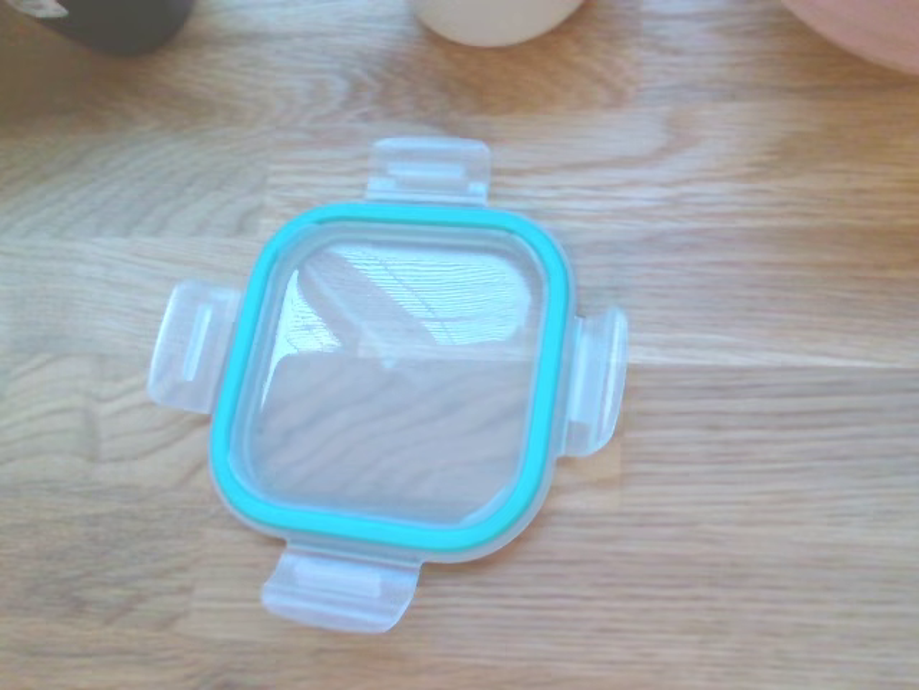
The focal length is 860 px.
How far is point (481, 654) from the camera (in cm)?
28.0
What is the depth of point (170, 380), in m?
0.338
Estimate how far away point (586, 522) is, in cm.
28.6
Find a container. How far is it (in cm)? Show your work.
Pixel: (397, 381)
Endpoints: (224, 500), (563, 253)
Apparent span = sqrt((563 - 224)^2 + (500 - 253)^2) = 419 px
True span: about 15.0 cm
Depth = focal length * true span / apparent span = 860 * 15.0 / 419 = 30.8 cm
